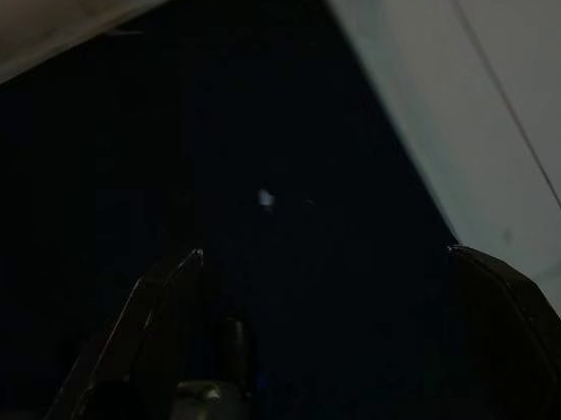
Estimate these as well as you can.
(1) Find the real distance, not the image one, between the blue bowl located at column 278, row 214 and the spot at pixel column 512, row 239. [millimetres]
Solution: not in frame
